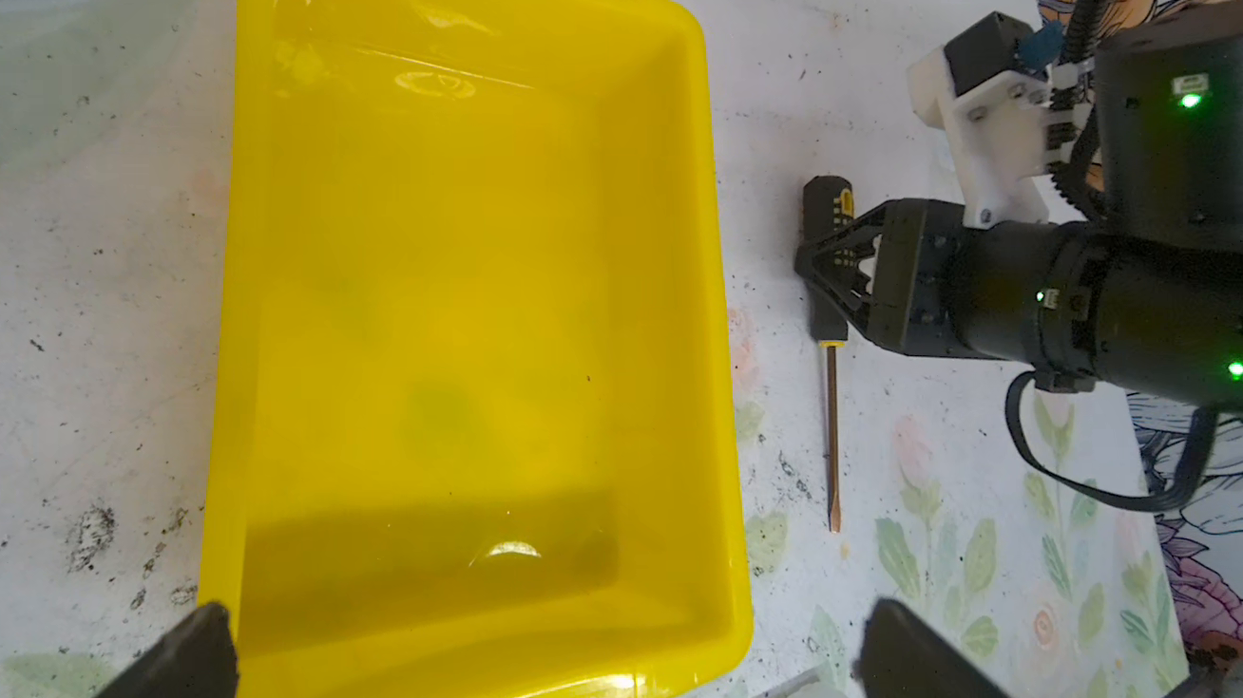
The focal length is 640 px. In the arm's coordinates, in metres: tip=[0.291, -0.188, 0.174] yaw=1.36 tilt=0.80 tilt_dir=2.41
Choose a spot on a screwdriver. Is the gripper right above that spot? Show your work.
Screwdriver: pixel (825, 195)
Spot straight below the gripper: (359, 515)
Offset right in the image ≈ 0.252 m
Offset up in the image ≈ 0.154 m
Image right, in the arm's axes = (cos(yaw), sin(yaw)) = (cos(1.36), sin(1.36)) = (0.209, 0.978)
Image up, in the arm's axes = (-sin(yaw), cos(yaw)) = (-0.978, 0.209)
Move = offset right · image right + offset up · image up = 0.252 · (0.209, 0.978) + 0.154 · (-0.978, 0.209) = (-0.098, 0.279) m
Target = tip + move = (0.291, -0.188) + (-0.098, 0.279) = (0.193, 0.091) m
Length of the move = √((-0.098)² + 0.279²) = 0.296 m
Lined up (within 0.02 m)? 0.296 ≥ 0.02, so no
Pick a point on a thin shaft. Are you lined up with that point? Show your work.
Thin shaft: pixel (831, 345)
Spot straight below the gripper: (359, 515)
Offset right in the image ≈ 0.267 m
Offset up in the image ≈ 0.075 m
Image right, in the arm's axes = (cos(yaw), sin(yaw)) = (cos(1.36), sin(1.36)) = (0.209, 0.978)
Image up, in the arm's axes = (-sin(yaw), cos(yaw)) = (-0.978, 0.209)
Move = offset right · image right + offset up · image up = 0.267 · (0.209, 0.978) + 0.075 · (-0.978, 0.209) = (-0.018, 0.277) m
Target = tip + move = (0.291, -0.188) + (-0.018, 0.277) = (0.273, 0.089) m
Length of the move = √((-0.018)² + 0.277²) = 0.278 m
Lined up (within 0.02 m)? 0.278 ≥ 0.02, so no
